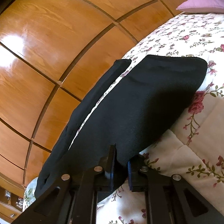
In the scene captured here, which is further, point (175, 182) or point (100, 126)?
point (100, 126)

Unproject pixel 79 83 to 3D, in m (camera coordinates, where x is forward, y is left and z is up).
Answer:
(0.458, 0.151, 0.131)

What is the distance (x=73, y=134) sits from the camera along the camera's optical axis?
0.984 ft

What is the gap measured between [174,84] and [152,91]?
0.096 ft

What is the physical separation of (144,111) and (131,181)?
0.075 m

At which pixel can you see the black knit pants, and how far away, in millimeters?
[139,107], 125 millimeters

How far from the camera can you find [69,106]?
1.613ft

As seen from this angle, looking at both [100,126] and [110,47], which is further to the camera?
[110,47]

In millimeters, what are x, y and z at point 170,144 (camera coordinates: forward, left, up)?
(83, -54, -29)

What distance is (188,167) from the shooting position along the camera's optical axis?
0.193ft

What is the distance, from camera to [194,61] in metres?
0.098

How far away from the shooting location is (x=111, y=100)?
7.77 inches

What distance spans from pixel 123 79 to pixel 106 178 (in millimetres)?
181

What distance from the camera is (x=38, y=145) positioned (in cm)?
53.7

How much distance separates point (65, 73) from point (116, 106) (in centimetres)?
36.7

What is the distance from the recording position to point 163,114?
99 millimetres

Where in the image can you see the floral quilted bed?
(217,120)

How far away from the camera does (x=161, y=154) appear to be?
0.281 ft

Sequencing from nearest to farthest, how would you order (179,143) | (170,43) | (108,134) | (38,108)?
(179,143) < (108,134) < (170,43) < (38,108)
